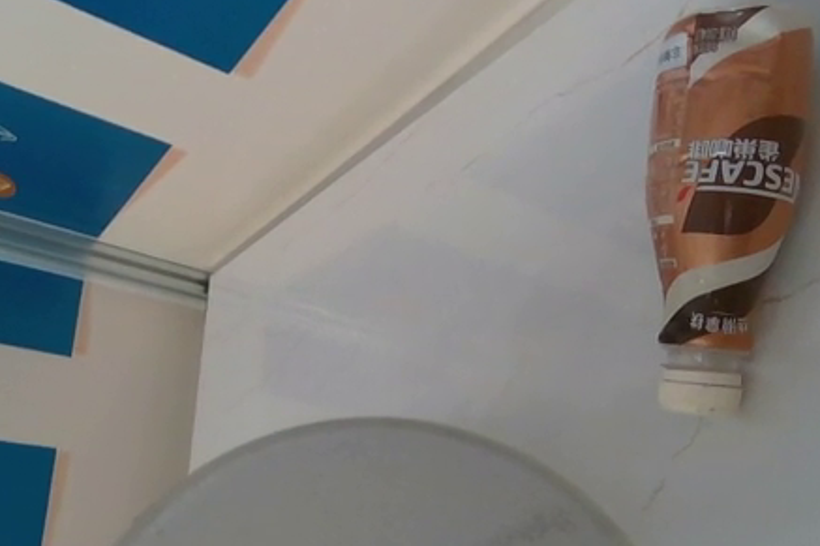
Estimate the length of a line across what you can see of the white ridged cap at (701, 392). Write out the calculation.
Real size ≈ 3.1 cm
Endpoints: (659, 390), (739, 395)
Size in pixels = sqrt((739 - 659)^2 + (395 - 390)^2) = 80 px
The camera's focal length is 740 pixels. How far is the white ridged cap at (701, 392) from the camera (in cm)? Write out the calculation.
Distance from the camera = focal length * real size / size in pixels = 740 * 3.1 / 80 = 28.7 cm
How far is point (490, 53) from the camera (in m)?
0.519
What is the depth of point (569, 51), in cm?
44.6
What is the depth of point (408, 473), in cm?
6.3
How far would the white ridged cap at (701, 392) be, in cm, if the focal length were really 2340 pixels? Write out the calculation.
Distance from the camera = focal length * real size / size in pixels = 2340 * 3.1 / 80 = 90.7 cm
